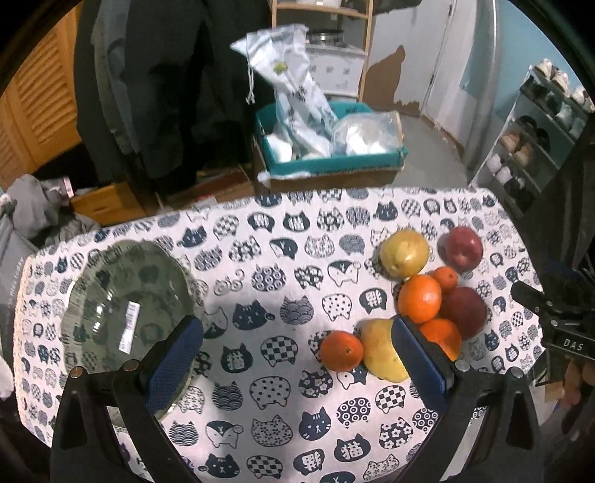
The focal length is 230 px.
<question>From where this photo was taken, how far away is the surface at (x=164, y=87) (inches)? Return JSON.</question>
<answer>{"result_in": 12}</answer>
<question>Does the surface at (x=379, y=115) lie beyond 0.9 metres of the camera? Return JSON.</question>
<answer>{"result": false}</answer>
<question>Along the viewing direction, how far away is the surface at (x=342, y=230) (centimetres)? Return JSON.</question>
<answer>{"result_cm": 33}</answer>
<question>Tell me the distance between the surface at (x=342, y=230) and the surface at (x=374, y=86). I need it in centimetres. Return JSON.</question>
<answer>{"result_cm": 157}</answer>
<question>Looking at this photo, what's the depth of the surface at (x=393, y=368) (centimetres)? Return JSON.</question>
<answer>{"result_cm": 20}</answer>
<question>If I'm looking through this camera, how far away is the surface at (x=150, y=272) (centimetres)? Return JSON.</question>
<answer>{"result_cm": 28}</answer>
